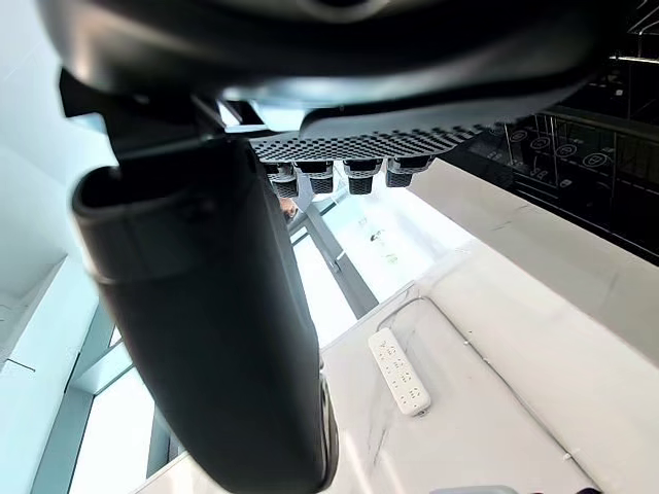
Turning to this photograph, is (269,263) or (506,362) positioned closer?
(269,263)

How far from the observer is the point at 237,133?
71 millimetres

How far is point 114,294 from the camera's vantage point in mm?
46

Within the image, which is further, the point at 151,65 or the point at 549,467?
the point at 549,467

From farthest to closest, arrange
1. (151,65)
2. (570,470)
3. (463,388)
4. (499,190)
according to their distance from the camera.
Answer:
(463,388), (570,470), (499,190), (151,65)

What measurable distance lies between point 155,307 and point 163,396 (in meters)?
0.017

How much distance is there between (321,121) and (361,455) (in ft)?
2.590

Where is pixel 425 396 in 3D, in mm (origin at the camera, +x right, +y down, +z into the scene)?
(200, 323, 684)

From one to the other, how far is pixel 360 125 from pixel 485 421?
2.339 feet

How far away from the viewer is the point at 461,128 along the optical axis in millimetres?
64

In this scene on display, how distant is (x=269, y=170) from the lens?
0.118 metres

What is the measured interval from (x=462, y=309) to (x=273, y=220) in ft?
2.085

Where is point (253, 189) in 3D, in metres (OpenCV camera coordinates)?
(-0.014, -0.010, 0.054)

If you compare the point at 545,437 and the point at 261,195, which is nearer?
the point at 261,195

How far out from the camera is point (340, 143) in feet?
0.263

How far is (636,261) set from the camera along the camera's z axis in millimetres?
148

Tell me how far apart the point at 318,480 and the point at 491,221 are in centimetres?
18.6

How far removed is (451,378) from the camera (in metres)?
0.689

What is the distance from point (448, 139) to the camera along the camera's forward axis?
0.247ft

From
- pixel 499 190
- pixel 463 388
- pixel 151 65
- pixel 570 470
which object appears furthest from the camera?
pixel 463 388

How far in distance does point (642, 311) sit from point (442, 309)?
66.2 cm

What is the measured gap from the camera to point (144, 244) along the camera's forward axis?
44 mm

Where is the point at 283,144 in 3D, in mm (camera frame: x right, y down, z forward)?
(-13, -28, 82)
